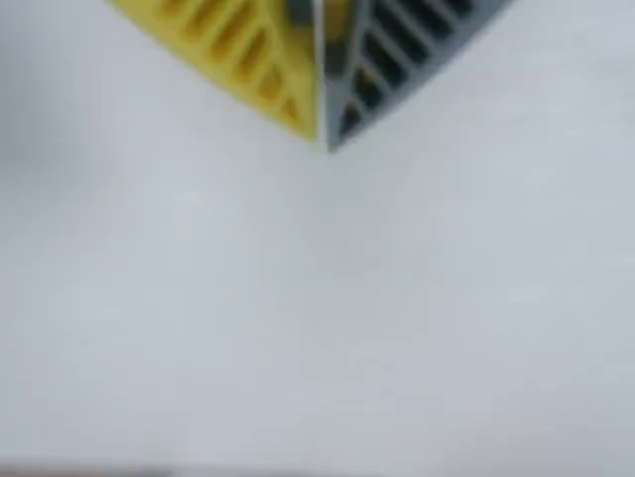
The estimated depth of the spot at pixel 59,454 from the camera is eight inches.
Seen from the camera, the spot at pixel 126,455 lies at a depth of eight inches.
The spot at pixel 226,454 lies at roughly eight inches from the camera.
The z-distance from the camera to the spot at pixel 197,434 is eight inches.
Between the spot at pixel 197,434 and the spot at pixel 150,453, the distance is one inch.
